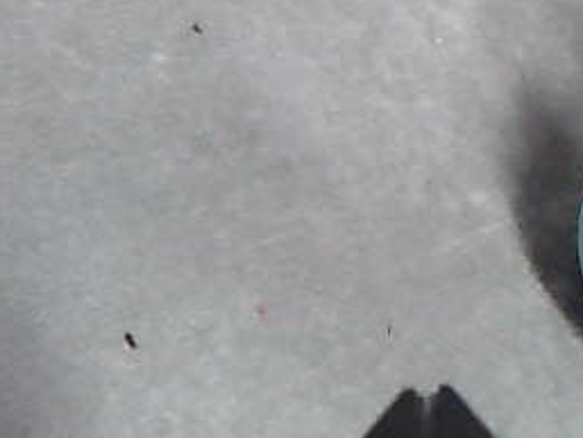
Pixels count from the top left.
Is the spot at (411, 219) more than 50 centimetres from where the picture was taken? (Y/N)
N

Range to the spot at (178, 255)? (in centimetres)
about 34.1 centimetres

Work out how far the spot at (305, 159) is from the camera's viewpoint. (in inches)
about 14.8 inches

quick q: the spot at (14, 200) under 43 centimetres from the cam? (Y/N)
Y

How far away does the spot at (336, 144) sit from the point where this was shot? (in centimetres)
about 38.3 centimetres

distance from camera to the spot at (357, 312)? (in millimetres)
about 355 millimetres

